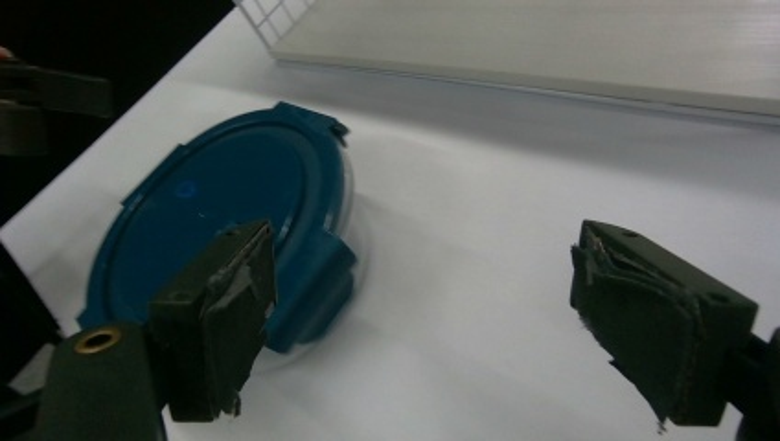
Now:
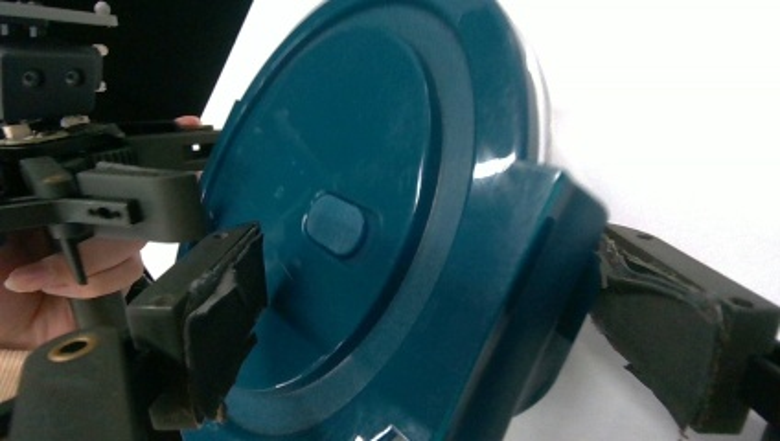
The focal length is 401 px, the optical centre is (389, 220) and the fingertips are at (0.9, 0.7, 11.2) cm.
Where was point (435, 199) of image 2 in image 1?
[292, 238]
